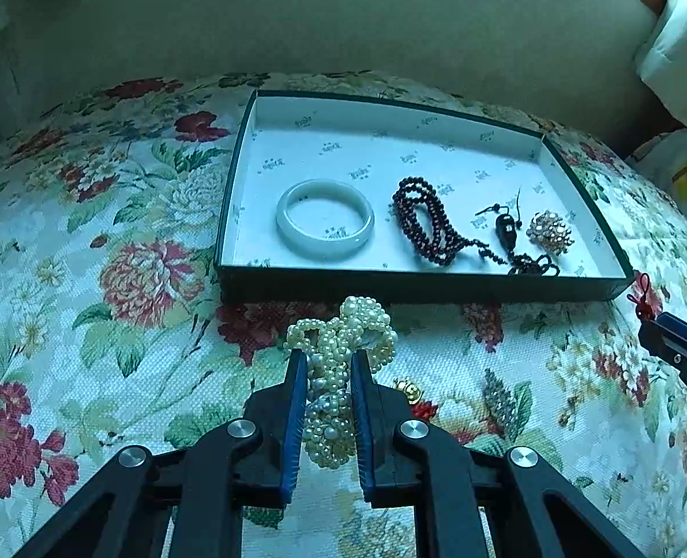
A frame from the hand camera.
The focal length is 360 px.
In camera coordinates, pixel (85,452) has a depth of 13.5 cm.
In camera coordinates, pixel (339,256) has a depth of 23.4 cm.
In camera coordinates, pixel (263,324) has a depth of 20.0 cm.
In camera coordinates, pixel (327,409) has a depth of 11.2 cm.
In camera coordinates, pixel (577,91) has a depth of 54.6 cm.
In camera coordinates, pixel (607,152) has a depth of 51.4 cm.
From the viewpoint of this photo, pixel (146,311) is 19.0 cm away.
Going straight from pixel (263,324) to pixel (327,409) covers 9.8 cm.
